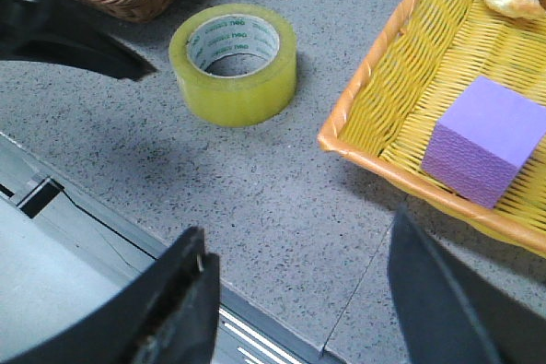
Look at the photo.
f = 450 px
The up/down move of the end effector in its own frame that lines it up with the tape is 1 centimetre up.
To reach the purple block, the hand has to go right.
In this image, the yellow basket at pixel (440,39) sits on the gripper's right.
In the pointing direction, the distance still to close between the jaws and the yellow basket at pixel (440,39) is 34 centimetres.
Lining my fingers up with the tape takes a sideways move of 7 centimetres left.
